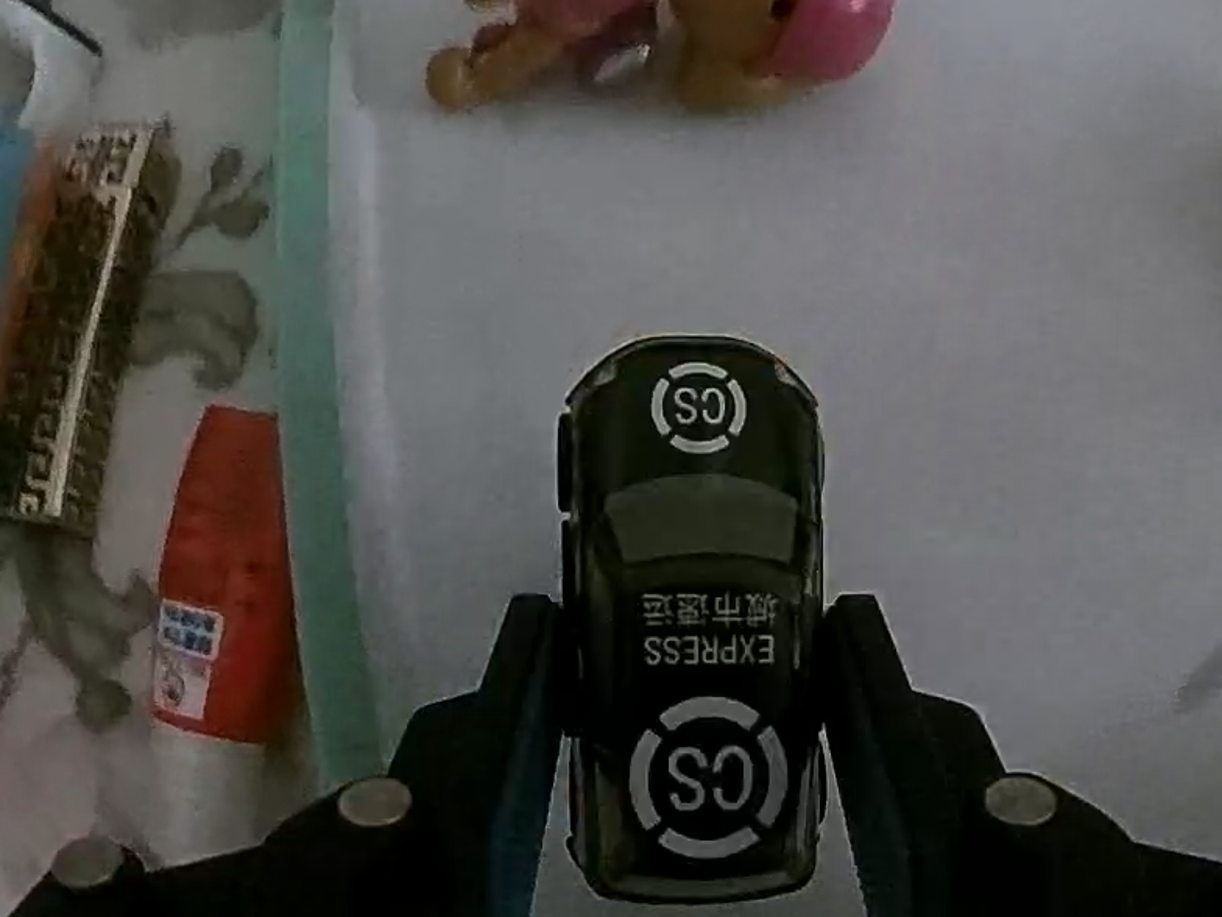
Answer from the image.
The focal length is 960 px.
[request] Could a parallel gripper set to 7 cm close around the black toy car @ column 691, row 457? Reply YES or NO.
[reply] YES.
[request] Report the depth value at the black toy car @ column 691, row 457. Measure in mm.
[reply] 110
